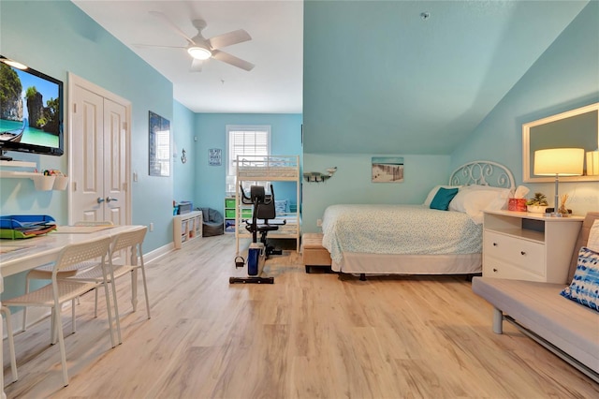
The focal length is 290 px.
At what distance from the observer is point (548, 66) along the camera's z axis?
2828 mm

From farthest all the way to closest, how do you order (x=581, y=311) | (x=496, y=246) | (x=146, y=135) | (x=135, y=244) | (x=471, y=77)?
(x=146, y=135) → (x=471, y=77) → (x=496, y=246) → (x=135, y=244) → (x=581, y=311)

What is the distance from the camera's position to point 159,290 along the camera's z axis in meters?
2.86

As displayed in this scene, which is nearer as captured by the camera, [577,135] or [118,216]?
[577,135]

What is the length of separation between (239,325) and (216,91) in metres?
4.04

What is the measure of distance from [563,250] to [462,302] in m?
0.86

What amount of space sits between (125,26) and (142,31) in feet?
0.50

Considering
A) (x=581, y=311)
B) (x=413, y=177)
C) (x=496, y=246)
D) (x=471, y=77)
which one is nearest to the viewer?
(x=581, y=311)

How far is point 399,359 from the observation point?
5.73 ft

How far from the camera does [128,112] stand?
3.52 metres

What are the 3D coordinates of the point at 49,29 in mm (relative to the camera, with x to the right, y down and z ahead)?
(-2056, -1395, 2414)

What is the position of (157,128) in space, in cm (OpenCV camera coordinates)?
(-205, -102, 425)

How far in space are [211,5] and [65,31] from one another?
1.30m

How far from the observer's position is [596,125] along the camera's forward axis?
2.28 meters

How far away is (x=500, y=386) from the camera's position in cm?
151

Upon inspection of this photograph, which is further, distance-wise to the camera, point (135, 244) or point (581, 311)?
point (135, 244)

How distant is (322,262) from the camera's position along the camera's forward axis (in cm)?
344

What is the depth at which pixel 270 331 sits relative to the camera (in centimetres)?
207

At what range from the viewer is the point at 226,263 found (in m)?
3.87

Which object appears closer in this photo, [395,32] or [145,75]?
[395,32]

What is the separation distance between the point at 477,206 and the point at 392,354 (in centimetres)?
217

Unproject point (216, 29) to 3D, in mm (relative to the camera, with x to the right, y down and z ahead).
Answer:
(-869, -1783, 3086)

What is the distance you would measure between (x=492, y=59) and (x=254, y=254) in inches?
128
